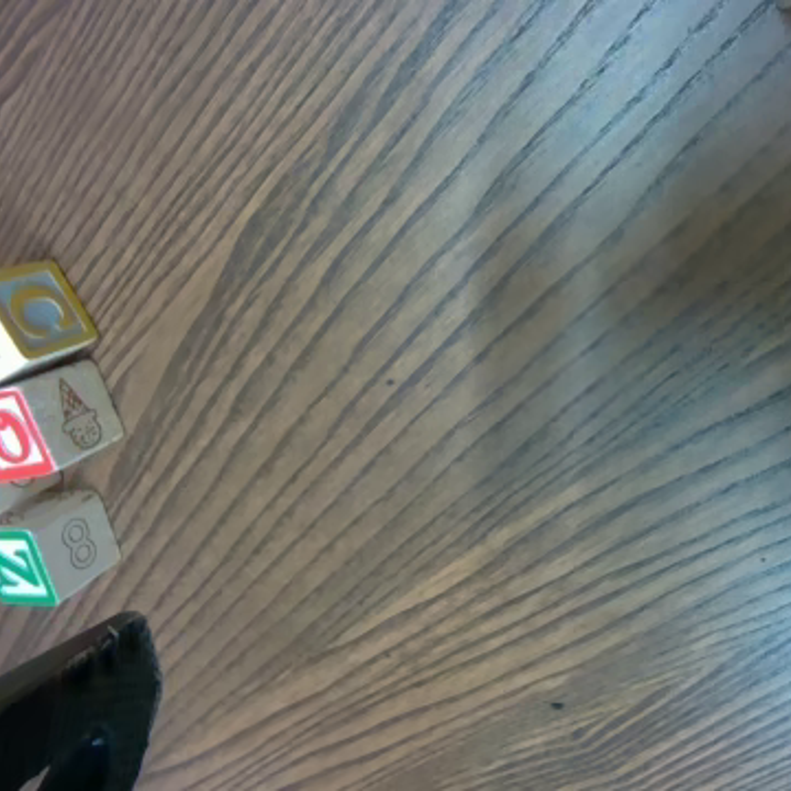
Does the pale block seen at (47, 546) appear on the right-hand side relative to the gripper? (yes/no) no
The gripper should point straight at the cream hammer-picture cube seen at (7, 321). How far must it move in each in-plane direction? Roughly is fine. 15 cm to the left and 0 cm up
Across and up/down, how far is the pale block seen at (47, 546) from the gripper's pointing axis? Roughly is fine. 16 cm to the left and 8 cm down
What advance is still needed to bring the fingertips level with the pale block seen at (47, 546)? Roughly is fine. 13 cm
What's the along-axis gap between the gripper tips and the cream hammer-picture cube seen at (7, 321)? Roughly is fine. 13 cm
